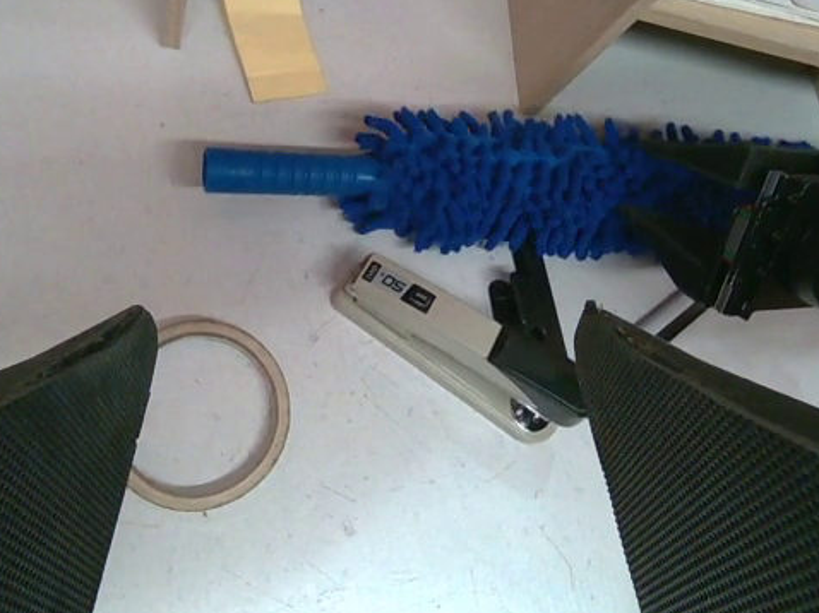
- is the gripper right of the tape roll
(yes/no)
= yes
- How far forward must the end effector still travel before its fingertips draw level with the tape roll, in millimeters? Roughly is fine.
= 28
